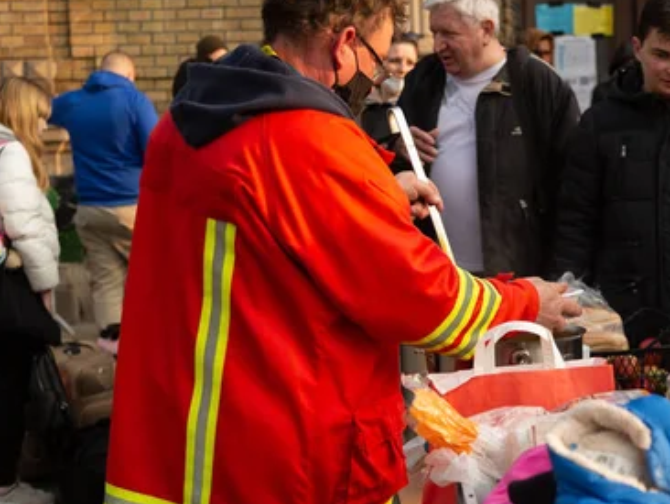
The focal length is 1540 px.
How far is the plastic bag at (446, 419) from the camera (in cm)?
297.5
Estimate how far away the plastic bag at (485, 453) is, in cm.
287.1
